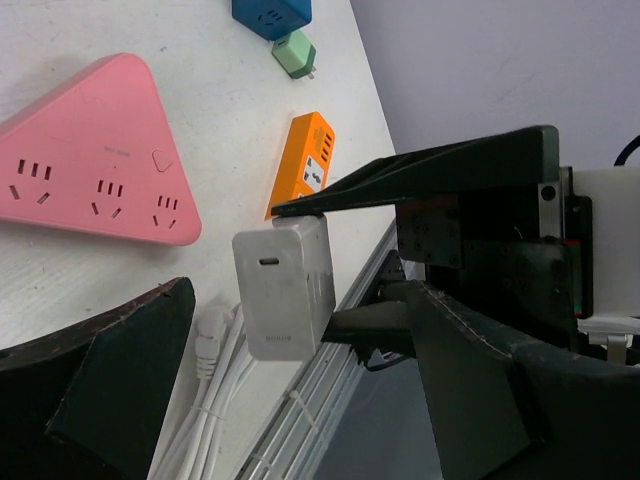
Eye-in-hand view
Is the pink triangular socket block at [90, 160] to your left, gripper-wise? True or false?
true
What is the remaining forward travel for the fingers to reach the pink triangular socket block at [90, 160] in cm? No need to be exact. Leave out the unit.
10
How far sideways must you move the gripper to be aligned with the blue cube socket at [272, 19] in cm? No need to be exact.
left 4
